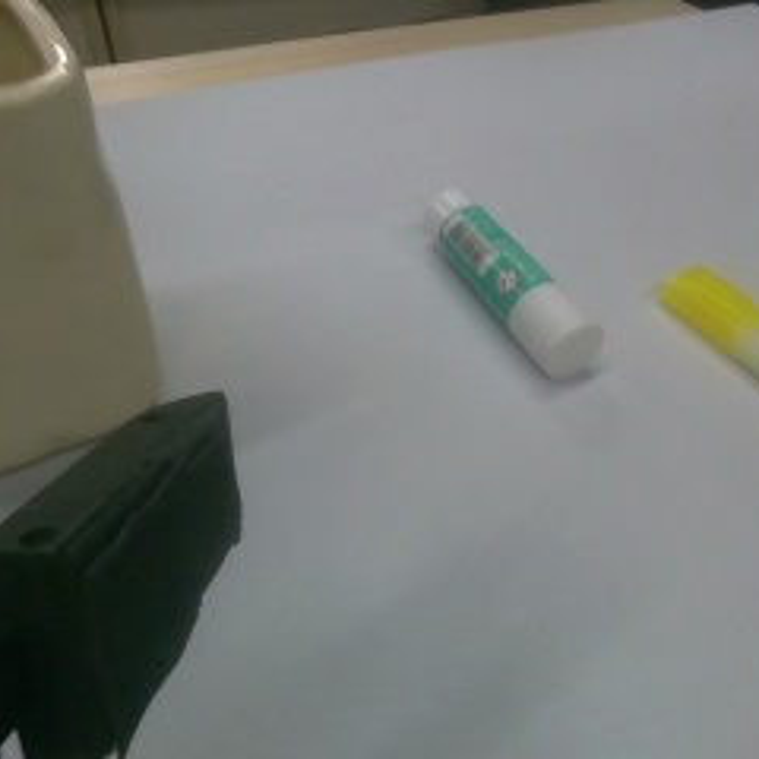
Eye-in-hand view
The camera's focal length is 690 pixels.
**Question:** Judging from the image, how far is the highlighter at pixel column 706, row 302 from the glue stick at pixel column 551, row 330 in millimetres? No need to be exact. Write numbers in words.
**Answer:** seventy-five millimetres

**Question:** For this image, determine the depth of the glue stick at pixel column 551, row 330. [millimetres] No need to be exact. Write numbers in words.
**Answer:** two hundred forty-three millimetres

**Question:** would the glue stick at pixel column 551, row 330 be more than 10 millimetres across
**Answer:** yes

